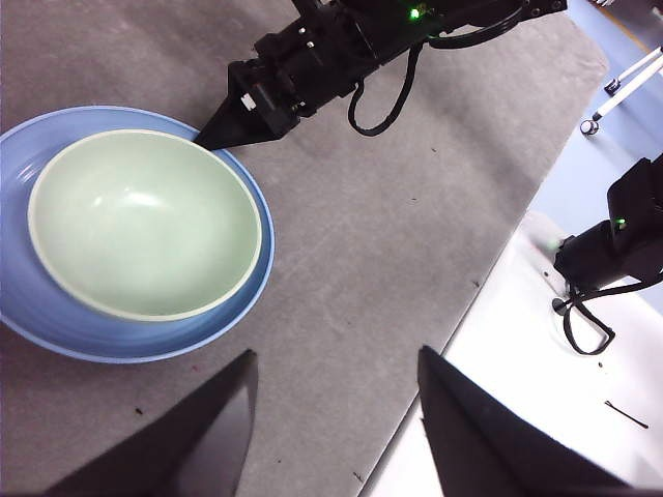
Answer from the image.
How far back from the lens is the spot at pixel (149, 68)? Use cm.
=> 42.0 cm
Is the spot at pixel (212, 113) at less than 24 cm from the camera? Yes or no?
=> no
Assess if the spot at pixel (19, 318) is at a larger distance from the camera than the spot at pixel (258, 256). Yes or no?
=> no
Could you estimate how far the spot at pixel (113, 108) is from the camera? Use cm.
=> 33.1 cm
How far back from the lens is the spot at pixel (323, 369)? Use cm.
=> 36.7 cm
